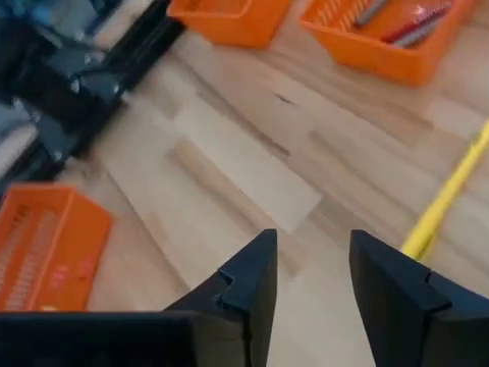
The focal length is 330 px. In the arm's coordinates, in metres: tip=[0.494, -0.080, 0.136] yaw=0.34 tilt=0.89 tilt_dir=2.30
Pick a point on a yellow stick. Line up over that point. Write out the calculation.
Yellow stick: at (423, 233)
Spot straight below the gripper: (389, 292)
Error right in the image ~ 0.028 m
Error up in the image ~ 0.035 m
Image right, in the arm's axes = (cos(yaw), sin(yaw)) = (cos(0.34), sin(0.34)) = (0.943, 0.333)
Image up, in the arm's axes = (-sin(yaw), cos(yaw)) = (-0.333, 0.943)
Move = error right * image right + error up * image up = 0.028 * (0.943, 0.333) + 0.035 * (-0.333, 0.943) = (0.015, 0.042) m
Target = tip + move = (0.494, -0.080) + (0.015, 0.042) = (0.509, -0.038) m
Distance to move = sqrt(0.015**2 + 0.042**2) = 0.045 m
Already lined up (within 0.02 m)? 0.045 >= 0.02, so no
